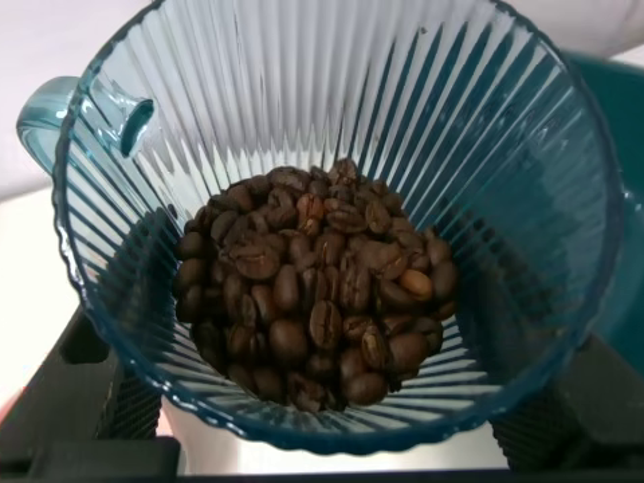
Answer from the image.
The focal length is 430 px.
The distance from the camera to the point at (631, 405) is 7.6cm.
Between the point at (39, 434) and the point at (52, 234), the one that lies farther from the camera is the point at (52, 234).
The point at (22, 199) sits 43.9cm from the camera.
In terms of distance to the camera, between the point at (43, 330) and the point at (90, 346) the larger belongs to the point at (43, 330).
